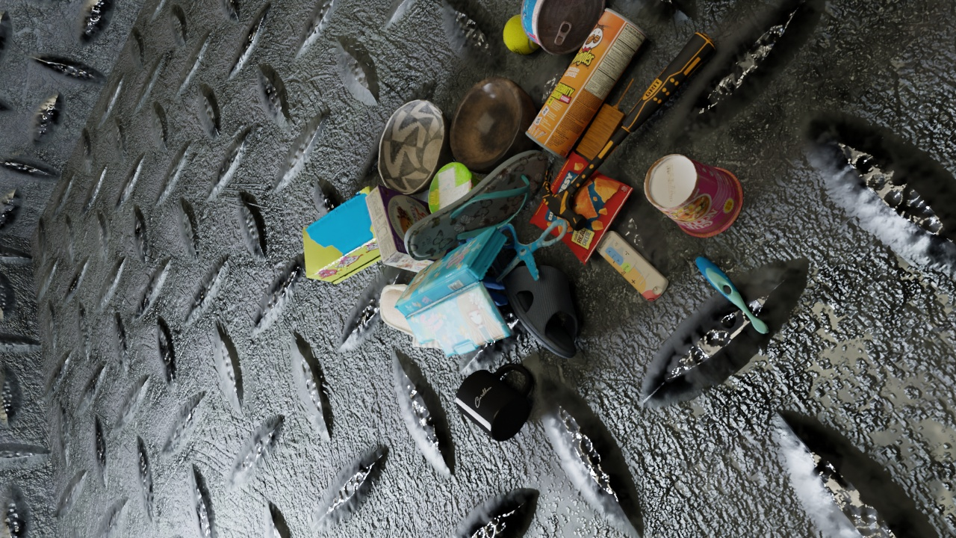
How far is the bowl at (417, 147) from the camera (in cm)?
126.6
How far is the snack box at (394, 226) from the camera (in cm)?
120.1
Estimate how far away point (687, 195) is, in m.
0.829
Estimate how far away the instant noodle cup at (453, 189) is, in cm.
114.3
